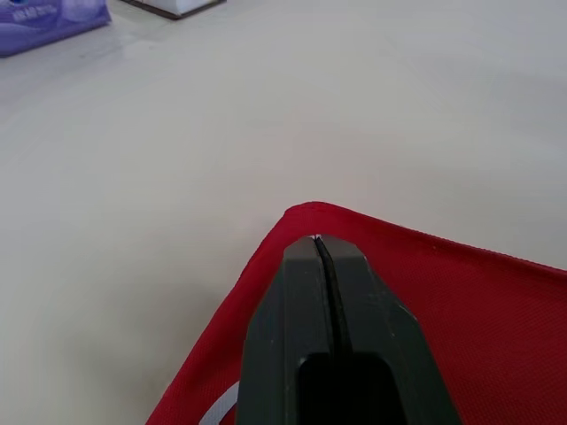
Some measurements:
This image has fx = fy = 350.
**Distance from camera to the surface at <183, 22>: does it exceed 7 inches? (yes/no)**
yes

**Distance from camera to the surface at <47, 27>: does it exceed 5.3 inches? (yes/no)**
yes

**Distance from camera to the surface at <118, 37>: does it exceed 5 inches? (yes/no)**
yes

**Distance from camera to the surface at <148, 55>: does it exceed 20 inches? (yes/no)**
no

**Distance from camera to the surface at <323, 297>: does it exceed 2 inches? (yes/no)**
yes

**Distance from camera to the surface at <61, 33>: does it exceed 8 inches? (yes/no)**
yes

